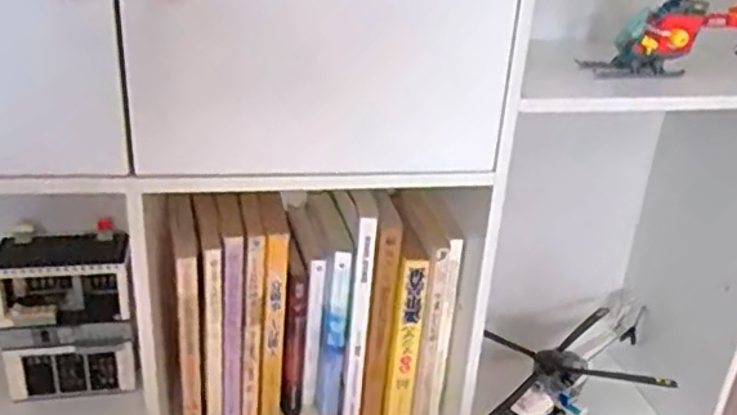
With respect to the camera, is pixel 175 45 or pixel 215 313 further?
pixel 215 313

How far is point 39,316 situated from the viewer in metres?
0.76

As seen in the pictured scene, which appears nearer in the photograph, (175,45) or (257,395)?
(175,45)

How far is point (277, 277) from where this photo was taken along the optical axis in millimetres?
679

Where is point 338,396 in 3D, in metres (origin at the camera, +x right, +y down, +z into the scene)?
(-0.032, 0.200, 0.759)

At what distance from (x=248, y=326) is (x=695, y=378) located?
22.56 inches

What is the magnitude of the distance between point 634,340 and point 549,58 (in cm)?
42.0

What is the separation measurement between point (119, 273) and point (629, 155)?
595 millimetres

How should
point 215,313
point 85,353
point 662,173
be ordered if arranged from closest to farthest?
point 215,313 → point 85,353 → point 662,173

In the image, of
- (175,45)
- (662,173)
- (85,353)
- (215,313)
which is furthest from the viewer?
(662,173)

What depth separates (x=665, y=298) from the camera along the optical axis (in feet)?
3.00

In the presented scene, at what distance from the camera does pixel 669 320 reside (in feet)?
2.99

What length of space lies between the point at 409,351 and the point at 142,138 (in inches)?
13.32

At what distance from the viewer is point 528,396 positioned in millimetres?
804

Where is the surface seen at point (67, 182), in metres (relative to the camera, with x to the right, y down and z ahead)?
(-0.226, -0.019, 0.550)

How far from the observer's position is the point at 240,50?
1.930 feet

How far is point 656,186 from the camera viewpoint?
88.7cm

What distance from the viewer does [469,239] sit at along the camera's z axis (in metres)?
0.69

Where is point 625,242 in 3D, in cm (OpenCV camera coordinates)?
(33.5, 4.6, 92.6)

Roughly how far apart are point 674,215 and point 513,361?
0.907 ft

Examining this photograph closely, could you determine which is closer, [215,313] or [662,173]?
[215,313]

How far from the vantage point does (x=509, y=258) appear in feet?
2.95

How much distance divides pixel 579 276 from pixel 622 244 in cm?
7.0
